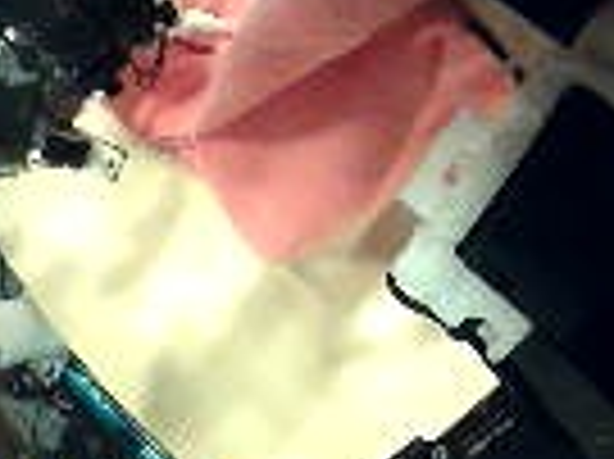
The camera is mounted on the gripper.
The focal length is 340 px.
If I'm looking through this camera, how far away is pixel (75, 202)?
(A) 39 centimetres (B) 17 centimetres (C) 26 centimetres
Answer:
(A)
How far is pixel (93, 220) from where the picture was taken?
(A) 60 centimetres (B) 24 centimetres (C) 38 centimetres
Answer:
(C)
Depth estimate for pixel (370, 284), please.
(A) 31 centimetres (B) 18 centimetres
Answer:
(A)
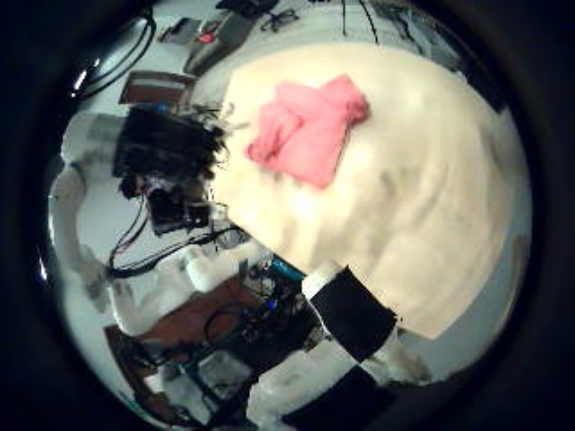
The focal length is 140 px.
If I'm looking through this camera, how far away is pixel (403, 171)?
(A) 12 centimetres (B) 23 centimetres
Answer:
(B)
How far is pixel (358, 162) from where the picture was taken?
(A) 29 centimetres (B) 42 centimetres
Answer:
(A)
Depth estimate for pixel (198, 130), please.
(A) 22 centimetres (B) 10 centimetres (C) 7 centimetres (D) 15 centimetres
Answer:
(D)
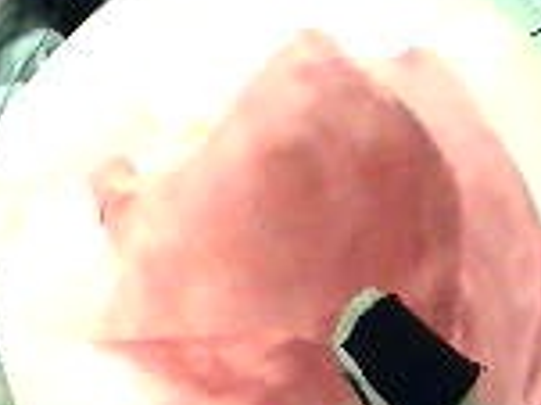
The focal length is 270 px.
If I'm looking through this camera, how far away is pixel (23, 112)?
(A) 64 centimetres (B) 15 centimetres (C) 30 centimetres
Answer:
(C)
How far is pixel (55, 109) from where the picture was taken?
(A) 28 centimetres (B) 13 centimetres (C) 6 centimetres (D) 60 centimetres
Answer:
(A)
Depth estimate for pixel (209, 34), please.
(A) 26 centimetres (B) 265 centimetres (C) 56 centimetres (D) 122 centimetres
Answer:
(A)
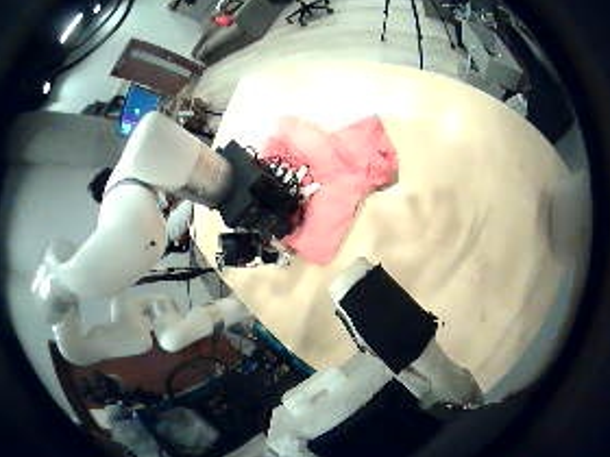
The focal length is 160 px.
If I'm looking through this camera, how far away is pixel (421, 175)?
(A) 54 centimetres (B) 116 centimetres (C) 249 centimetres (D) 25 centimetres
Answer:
(D)
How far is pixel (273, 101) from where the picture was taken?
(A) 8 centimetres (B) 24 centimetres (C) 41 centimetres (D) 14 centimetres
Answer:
(C)
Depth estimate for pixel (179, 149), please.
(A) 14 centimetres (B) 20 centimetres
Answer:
(A)
